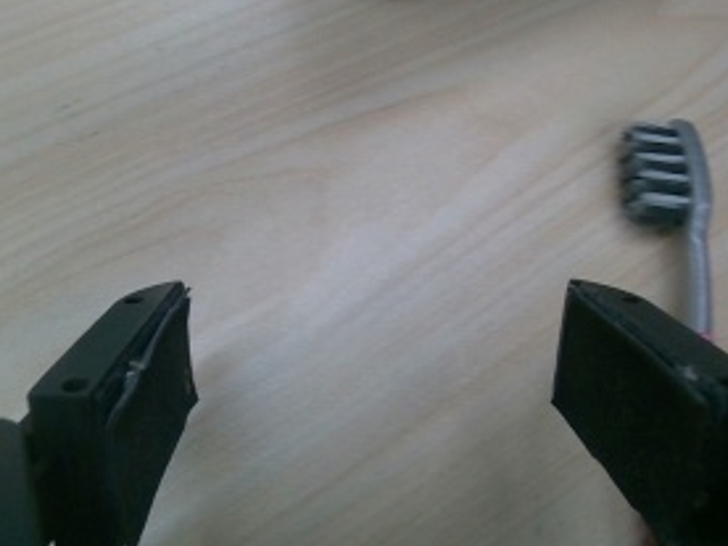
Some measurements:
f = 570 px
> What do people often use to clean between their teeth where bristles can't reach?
Dental floss
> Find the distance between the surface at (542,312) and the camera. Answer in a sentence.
The surface at (542,312) sits 138 mm from the camera.
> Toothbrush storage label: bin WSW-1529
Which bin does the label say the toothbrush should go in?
Bin WSW-1529
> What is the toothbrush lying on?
The toothbrush is lying on a light wood-grain surface.
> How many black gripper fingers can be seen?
Two
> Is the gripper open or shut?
Open
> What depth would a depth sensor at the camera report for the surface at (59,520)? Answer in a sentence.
Relative to the camera, the surface at (59,520) sits at a depth of 64 mm.
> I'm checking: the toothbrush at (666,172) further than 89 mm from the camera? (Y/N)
Y
